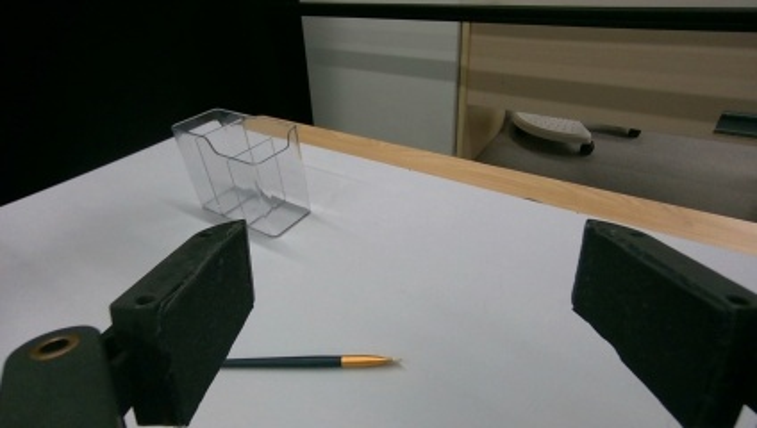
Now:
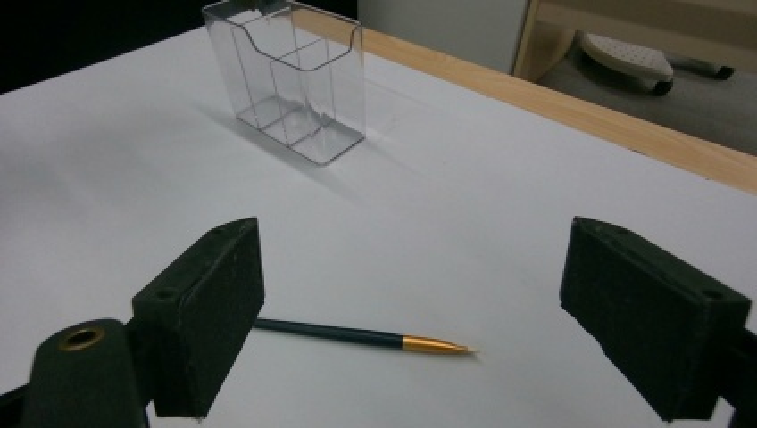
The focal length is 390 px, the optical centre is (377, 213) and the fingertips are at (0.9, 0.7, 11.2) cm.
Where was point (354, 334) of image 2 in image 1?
[300, 361]
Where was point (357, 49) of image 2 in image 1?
[295, 142]
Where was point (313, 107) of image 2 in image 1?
[264, 192]
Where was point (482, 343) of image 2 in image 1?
[405, 354]
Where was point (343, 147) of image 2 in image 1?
[292, 221]
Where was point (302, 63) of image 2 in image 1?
[254, 158]
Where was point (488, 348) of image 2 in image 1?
[409, 357]
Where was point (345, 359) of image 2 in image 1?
[293, 381]
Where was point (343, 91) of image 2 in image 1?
[289, 177]
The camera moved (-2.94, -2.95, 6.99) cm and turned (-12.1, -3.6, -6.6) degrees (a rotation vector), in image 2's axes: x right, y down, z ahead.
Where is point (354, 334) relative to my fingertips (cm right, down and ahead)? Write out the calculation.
Match in image 1: (300, 361)
Lens distortion: small
Without the rotation = (300, 361) rotated by (12.1, 3.6, 6.6) degrees = (318, 264)
Disparity in y = 264 - 334 = -70 px
Pixels from centre = 264 - 213 = 51 px
Depth = (focal length * move down - pixels from centre * move ahead) / disparity = (390 * (-2.95) - 51 * 6.99) / (-70) = (-1150.5 - 356.49) / (-70) = -1506.99 / (-70) = 21.5 cm
Right of the camera = (x - centre x) * depth / focal length = (354 - 377) * 21.5 / 390 = -1.3 cm
Down from the camera = (y - centre y) * depth / focal length = (334 - 213) * 21.5 / 390 = 6.7 cm
Offset = (right, down, depth) - fingertips = (-1.3, 6.7, 21.5) - (0.9, 0.7, 11.2) = (-2.2, 6.0, 10.3) cm
Would closing now pinch that exact spot? no
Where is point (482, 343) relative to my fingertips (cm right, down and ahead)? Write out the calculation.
Match in image 1: (405, 354)
Lens distortion: small
Without the rotation = (405, 354) rotated by (12.1, 3.6, 6.6) degrees = (417, 270)
Disparity in y = 270 - 343 = -73 px
Pixels from centre = 270 - 213 = 57 px
Depth = (focal length * move down - pixels from centre * move ahead) / disparity = (390 * (-2.95) - 57 * 6.99) / (-73) = (-1150.5 - 398.43) / (-73) = -1548.93 / (-73) = 21.2 cm
Right of the camera = (x - centre x) * depth / focal length = (482 - 377) * 21.2 / 390 = 5.7 cm
Down from the camera = (y - centre y) * depth / focal length = (343 - 213) * 21.2 / 390 = 7.1 cm
Offset = (right, down, depth) - fingertips = (5.7, 7.1, 21.2) - (0.9, 0.7, 11.2) = (4.8, 6.4, 10.0) cm
Would closing now pinch that exact spot? no
